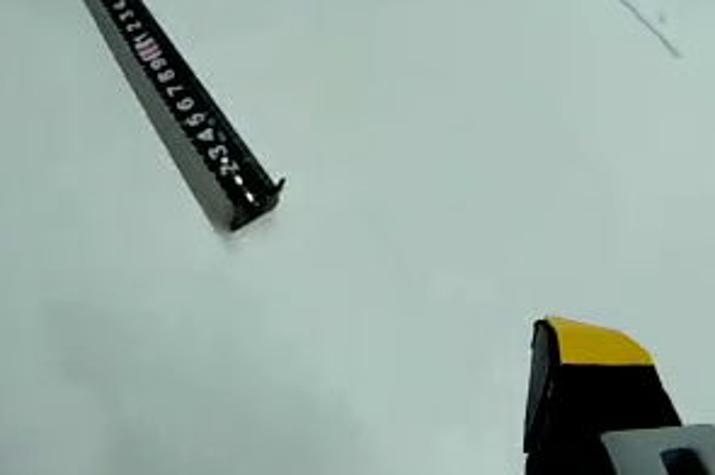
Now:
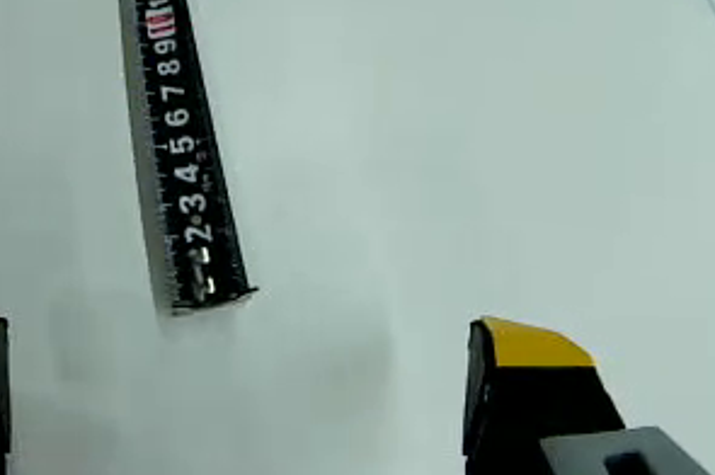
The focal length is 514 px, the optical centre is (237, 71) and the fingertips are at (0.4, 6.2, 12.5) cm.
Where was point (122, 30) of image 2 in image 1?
[118, 61]
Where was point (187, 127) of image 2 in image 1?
[195, 107]
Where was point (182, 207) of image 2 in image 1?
[212, 156]
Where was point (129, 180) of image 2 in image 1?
[163, 156]
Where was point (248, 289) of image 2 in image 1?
[275, 188]
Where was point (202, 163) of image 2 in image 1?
[214, 125]
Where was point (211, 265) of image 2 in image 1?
[244, 183]
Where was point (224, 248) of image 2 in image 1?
[249, 169]
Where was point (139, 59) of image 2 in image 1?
[143, 75]
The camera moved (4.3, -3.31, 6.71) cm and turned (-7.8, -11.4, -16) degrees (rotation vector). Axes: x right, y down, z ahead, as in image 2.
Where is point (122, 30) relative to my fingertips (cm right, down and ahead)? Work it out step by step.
Same point in image 1: (118, 61)
Lens distortion: small
Corrected for the turn = (118, 61) rotated by (7.8, 11.4, 16) degrees = (237, -26)
Parallax in x = 237 - 122 = 115 px
Pixels from centre = 237 - 237 = 0 px
Depth = (focal length * move right - pixels from centre * move ahead) / parallax = (514 * 4.3 - 0 * 6.71) / 115 = (2210.2 - 0) / 115 = 2210.2 / 115 = 19.2 cm
Right of the camera = (x - centre x) * depth / focal length = (122 - 237) * 19.2 / 514 = -4.3 cm
Down from the camera = (y - centre y) * depth / focal length = (30 - 71) * 19.2 / 514 = -1.5 cm
Offset = (right, down, depth) - fingertips = (-4.3, -1.5, 19.2) - (0.4, 6.2, 12.5) = (-4.7, -7.7, 6.7) cm
Between the fingers? no
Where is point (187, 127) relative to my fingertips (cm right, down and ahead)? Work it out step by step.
Same point in image 1: (195, 107)
Lens distortion: small
Corrected for the turn = (195, 107) rotated by (7.8, 11.4, 16) degrees = (298, 39)
Parallax in x = 298 - 187 = 111 px
Pixels from centre = 298 - 237 = 61 px
Depth = (focal length * move right - pixels from centre * move ahead) / parallax = (514 * 4.3 - 61 * 6.71) / 111 = (2210.2 - 409.31) / 111 = 1800.89 / 111 = 16.2 cm
Right of the camera = (x - centre x) * depth / focal length = (187 - 237) * 16.2 / 514 = -1.6 cm
Down from the camera = (y - centre y) * depth / focal length = (127 - 71) * 16.2 / 514 = 1.8 cm
Offset = (right, down, depth) - fingertips = (-1.6, 1.8, 16.2) - (0.4, 6.2, 12.5) = (-2.0, -4.4, 3.7) cm
Between the fingers? no
